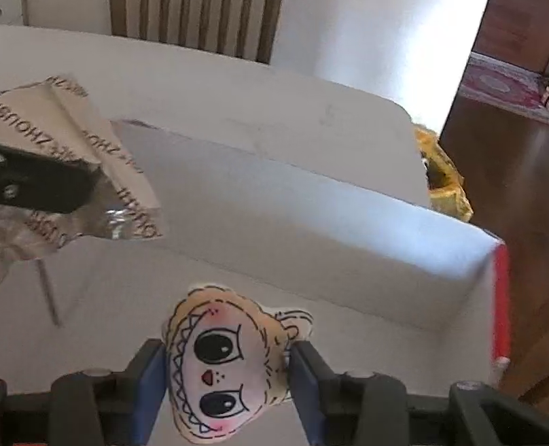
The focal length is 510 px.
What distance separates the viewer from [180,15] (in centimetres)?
123.8

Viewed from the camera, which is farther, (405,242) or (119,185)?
(405,242)

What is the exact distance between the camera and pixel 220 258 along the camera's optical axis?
15.20 inches

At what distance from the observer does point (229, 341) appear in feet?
0.45

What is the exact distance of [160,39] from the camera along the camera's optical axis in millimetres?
1280

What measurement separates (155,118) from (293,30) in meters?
0.89

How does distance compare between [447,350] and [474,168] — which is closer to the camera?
[447,350]

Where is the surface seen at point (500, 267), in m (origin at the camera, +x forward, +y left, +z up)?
(0.294, -0.142, -0.027)

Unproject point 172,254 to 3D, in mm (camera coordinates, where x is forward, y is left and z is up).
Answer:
(395, 80, -25)

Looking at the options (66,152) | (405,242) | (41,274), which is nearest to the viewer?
(66,152)

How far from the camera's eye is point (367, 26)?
126.8 centimetres

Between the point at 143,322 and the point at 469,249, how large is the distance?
9.06 inches

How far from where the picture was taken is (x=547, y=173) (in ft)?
6.77

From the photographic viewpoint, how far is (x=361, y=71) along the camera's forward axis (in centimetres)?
136.1

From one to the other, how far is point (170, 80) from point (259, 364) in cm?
51.8

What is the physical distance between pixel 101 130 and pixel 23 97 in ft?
0.11

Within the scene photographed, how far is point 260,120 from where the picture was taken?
0.56 metres
